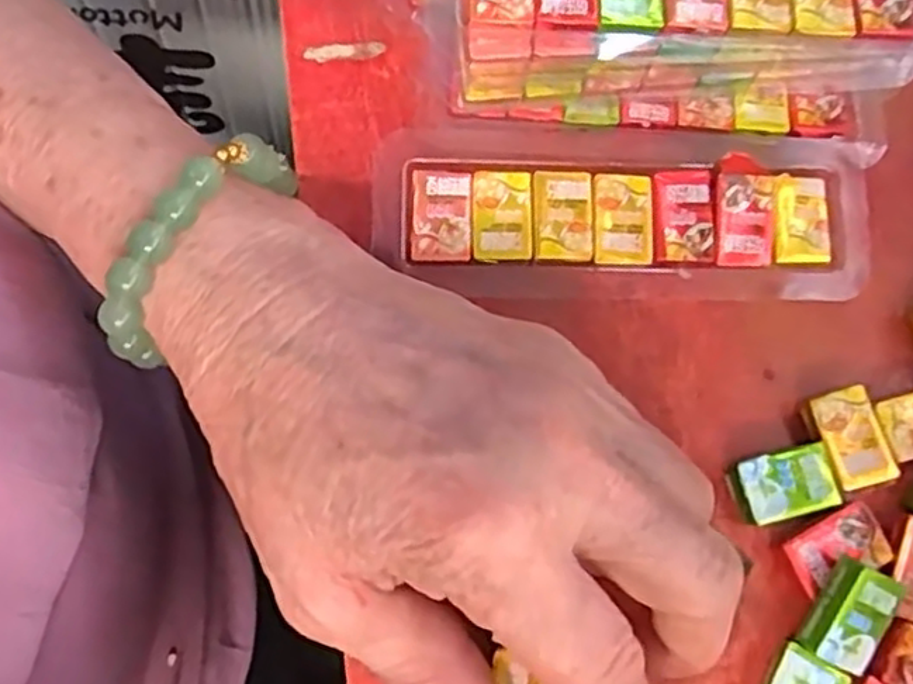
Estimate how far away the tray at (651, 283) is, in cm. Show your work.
Endpoints: (372, 210), (868, 224)
True size ≈ 13.8 cm
Apparent size = √((868 - 372)² + (224 - 210)²) = 496 px
Focal length ≈ 850 px
Depth = focal length · true size / apparent size = 850 · 13.8 / 496 = 23.6 cm
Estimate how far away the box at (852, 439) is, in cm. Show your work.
Endpoints: (831, 391), (871, 488)
True size ≈ 2.7 cm
Apparent size = √((871 - 831)² + (488 - 391)²) = 105 px
Depth = focal length · true size / apparent size = 850 · 2.7 / 105 = 21.9 cm
